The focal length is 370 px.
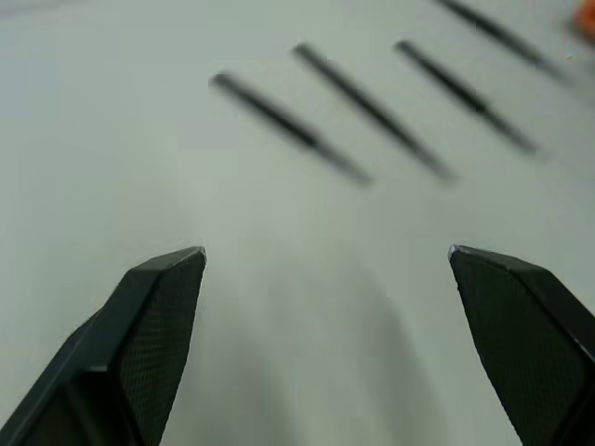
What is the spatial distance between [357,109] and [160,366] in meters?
0.176

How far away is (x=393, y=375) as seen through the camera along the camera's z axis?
0.429ft

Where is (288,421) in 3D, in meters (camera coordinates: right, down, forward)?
(-0.003, 0.066, 0.120)

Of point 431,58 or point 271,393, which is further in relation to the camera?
point 431,58

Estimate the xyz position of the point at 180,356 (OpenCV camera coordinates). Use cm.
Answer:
(-2.6, 3.0, 8.1)

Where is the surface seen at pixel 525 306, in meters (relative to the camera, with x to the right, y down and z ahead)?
(0.043, 0.016, 0.069)

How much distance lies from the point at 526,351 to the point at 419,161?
13.4 cm

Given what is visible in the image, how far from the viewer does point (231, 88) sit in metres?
0.214

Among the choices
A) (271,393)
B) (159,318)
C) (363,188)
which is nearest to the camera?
(159,318)

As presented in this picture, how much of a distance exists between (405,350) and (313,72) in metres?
0.168

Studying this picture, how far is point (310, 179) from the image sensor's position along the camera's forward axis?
0.179 metres

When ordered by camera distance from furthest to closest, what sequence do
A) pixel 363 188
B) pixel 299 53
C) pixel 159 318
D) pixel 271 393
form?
1. pixel 299 53
2. pixel 363 188
3. pixel 271 393
4. pixel 159 318

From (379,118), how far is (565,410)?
16.9cm

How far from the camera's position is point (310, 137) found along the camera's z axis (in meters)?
0.195

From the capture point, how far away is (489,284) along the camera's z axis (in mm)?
81

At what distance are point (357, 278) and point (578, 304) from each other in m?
0.089

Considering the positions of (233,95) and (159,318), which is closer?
(159,318)

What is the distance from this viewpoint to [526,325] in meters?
0.068

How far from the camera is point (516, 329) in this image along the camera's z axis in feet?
0.233

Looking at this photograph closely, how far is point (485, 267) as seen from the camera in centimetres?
8.3

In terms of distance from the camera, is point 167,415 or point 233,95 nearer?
point 167,415

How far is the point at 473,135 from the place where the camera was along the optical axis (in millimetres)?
199

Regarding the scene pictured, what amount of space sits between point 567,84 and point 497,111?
0.057m
